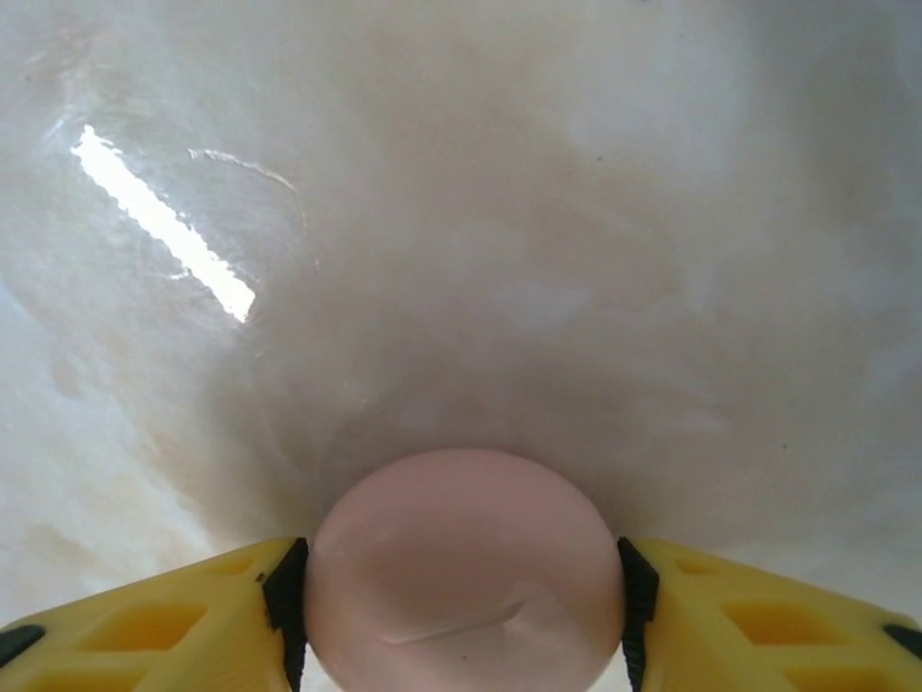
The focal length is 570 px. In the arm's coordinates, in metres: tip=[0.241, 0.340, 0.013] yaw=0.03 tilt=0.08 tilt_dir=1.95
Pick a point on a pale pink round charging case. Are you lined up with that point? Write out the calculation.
Pale pink round charging case: at (461, 534)
Where the gripper would land: (465, 566)
Error right in the image ≈ -0.001 m
Error up in the image ≈ 0.015 m
Image right, in the arm's axes = (cos(yaw), sin(yaw)) = (cos(0.03), sin(0.03)) = (1.000, 0.030)
Image up, in the arm's axes = (-sin(yaw), cos(yaw)) = (-0.030, 1.000)
Move = error right × image right + error up × image up = -0.001 × (1.000, 0.030) + 0.015 × (-0.030, 1.000) = (-0.001, 0.015) m
Target = tip + move = (0.241, 0.340) + (-0.001, 0.015) = (0.240, 0.355) m
Length of the move = √((-0.001)² + 0.015²) = 0.015 m
Lined up (within 0.02 m)? 0.015 < 0.02, so yes
